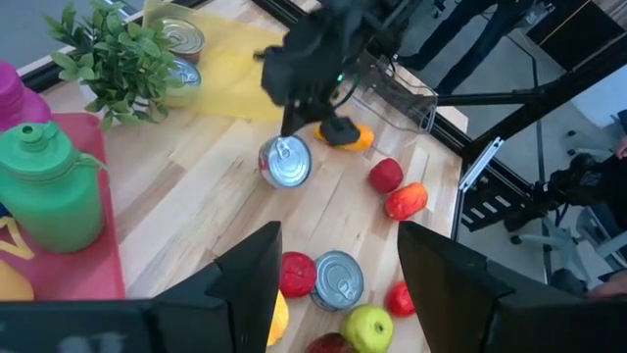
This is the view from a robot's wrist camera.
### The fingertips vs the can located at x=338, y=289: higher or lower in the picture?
In the picture, the fingertips appear higher than the can located at x=338, y=289.

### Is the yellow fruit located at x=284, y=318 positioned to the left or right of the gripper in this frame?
Easy: left.

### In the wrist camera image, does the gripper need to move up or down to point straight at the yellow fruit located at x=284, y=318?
Down in the wrist-cam view.

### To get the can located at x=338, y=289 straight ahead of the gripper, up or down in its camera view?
In the picture, down.

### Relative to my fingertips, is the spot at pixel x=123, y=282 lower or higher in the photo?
In the photo, the spot at pixel x=123, y=282 appears lower than the fingertips.

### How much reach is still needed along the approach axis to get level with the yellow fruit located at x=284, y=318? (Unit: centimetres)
22.6 cm.

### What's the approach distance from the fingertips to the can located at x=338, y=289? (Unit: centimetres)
It's 29.4 cm.

